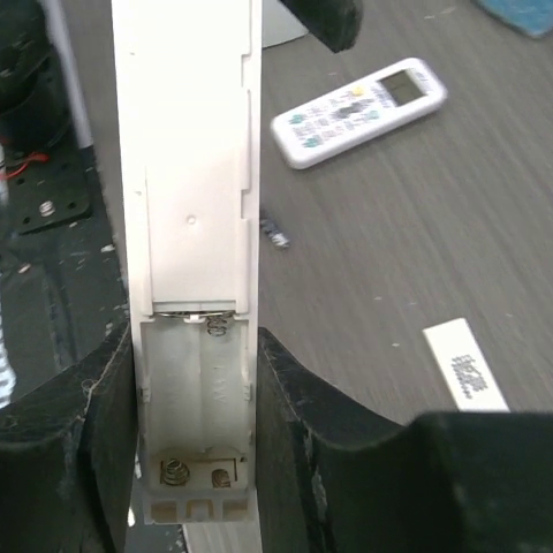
longest extent of the remote control at (x=401, y=92) (m):
0.134
the remote control at (x=401, y=92) or the white bar at (x=462, y=363) farther away:
remote control
